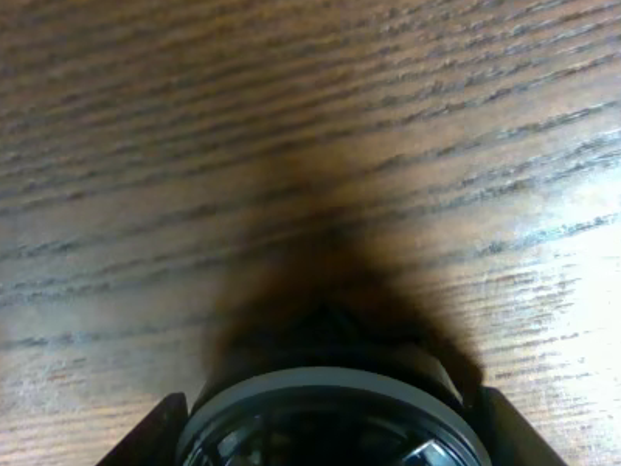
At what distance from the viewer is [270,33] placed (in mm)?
74

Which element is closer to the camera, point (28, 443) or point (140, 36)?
point (140, 36)

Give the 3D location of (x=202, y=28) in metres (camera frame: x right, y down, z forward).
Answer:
(-0.016, -0.030, 0.074)

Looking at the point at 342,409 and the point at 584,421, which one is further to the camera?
the point at 584,421

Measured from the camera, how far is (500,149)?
7.9cm

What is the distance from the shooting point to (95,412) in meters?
0.109

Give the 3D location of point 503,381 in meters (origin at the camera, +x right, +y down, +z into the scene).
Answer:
(0.038, 0.029, 0.098)

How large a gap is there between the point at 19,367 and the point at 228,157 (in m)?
0.066

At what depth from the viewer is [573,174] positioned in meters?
0.079

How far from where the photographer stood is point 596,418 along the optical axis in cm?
10.0

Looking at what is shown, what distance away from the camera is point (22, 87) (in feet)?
0.261

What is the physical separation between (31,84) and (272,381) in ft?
0.195

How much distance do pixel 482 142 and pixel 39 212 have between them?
3.00 inches

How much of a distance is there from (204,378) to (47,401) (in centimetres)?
3.6

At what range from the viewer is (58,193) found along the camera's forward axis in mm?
87

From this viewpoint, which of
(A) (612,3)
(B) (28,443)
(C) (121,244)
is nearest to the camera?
(A) (612,3)

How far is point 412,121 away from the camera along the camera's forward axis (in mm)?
78

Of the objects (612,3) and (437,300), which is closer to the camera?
(612,3)

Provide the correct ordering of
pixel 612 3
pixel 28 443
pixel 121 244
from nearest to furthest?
pixel 612 3
pixel 121 244
pixel 28 443

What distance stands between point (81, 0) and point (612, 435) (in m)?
0.124

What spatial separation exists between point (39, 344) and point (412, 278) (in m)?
0.075

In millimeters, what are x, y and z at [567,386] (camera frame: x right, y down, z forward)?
(50, 30, 97)

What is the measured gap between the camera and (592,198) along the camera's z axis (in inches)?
3.18
